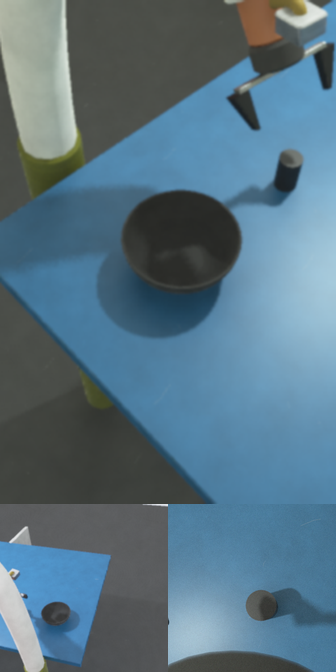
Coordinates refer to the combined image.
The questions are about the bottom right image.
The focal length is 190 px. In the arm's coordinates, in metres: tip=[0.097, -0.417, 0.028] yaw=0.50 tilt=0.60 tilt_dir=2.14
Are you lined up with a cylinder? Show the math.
Cylinder: pixel (261, 605)
Spot straight below the gripper: (268, 615)
Offset right in the picture ≈ -0.007 m
Offset up in the picture ≈ 0.010 m
Picture right, in the arm's axes = (cos(yaw), sin(yaw)) = (cos(0.50), sin(0.50)) = (0.878, 0.479)
Picture up, in the arm's axes = (-sin(yaw), cos(yaw)) = (-0.479, 0.878)
Move = offset right · picture right + offset up · picture up = -0.007 · (0.878, 0.479) + 0.010 · (-0.479, 0.878) = (-0.011, 0.005) m
New position = tip + move = (0.097, -0.417) + (-0.011, 0.005) = (0.086, -0.412) m
Distance to move = √((-0.011)² + 0.005²) = 0.012 m
Lined up (within 0.02 m)? 0.012 < 0.02, so yes
